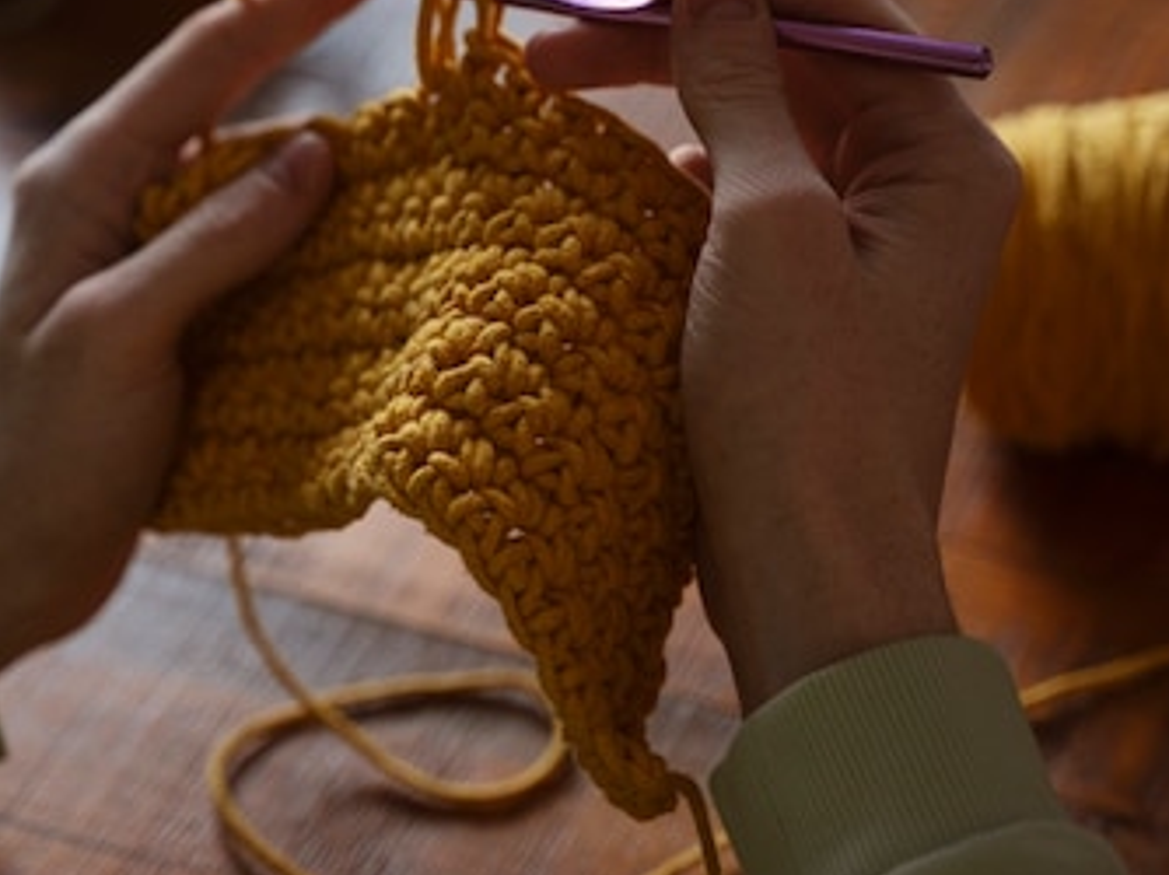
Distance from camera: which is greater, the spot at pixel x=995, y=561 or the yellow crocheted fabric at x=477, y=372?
the spot at pixel x=995, y=561
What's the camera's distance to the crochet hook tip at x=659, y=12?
about 916 mm
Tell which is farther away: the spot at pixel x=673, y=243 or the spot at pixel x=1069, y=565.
the spot at pixel x=1069, y=565
